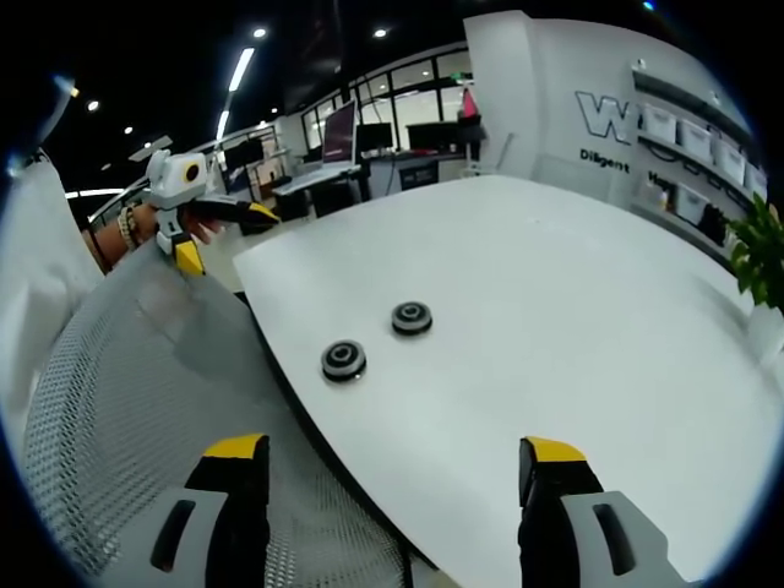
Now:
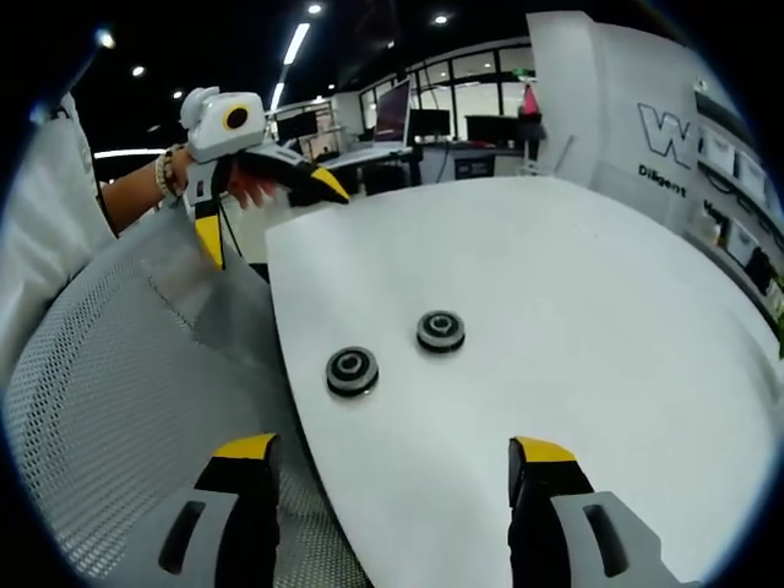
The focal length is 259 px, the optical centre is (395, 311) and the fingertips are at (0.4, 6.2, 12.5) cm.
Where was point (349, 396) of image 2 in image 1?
[343, 380]
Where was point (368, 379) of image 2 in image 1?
[358, 364]
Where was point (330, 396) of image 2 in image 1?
[326, 382]
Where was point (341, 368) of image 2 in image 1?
[334, 357]
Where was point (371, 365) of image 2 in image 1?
[360, 353]
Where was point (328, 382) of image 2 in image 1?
[324, 371]
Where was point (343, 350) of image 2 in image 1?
[334, 344]
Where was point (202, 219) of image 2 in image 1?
[182, 244]
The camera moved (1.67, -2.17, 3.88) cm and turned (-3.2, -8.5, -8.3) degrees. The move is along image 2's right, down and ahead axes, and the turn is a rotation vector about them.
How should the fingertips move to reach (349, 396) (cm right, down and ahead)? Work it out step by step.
Same point in image 1: (343, 380)
Lens distortion: small
Corrected for the turn = (343, 380) rotated by (3.2, 8.5, 8.3) degrees = (374, 358)
Parallax in y = 358 - 396 = -38 px
Pixels from centre = 358 - 311 = 47 px
Depth = (focal length * move down - pixels from centre * move ahead) / parallax = (259 * (-2.17) - 47 * 3.88) / (-38) = (-562.03 - 182.36) / (-38) = -744.39 / (-38) = 19.6 cm
Right of the camera ≈ -3.6 cm
Down from the camera ≈ 6.7 cm
From the fingertips = (right, down, depth) - fingertips = (-3.6, 6.7, 19.6) - (0.4, 6.2, 12.5) = (-4.0, 0.5, 7.1) cm
Is that point where the fingertips would close? no
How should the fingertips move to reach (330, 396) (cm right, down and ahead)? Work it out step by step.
Same point in image 1: (326, 382)
Lens distortion: small
Corrected for the turn = (326, 382) rotated by (3.2, 8.5, 8.3) degrees = (358, 357)
Parallax in y = 357 - 396 = -39 px
Pixels from centre = 357 - 311 = 46 px
Depth = (focal length * move down - pixels from centre * move ahead) / parallax = (259 * (-2.17) - 46 * 3.88) / (-39) = (-562.03 - 178.48) / (-39) = -740.51 / (-39) = 19.0 cm
Right of the camera ≈ -5.1 cm
Down from the camera ≈ 6.6 cm
From the fingertips = (right, down, depth) - fingertips = (-5.1, 6.6, 19.0) - (0.4, 6.2, 12.5) = (-5.5, 0.4, 6.5) cm
Is that point where the fingertips would close? no
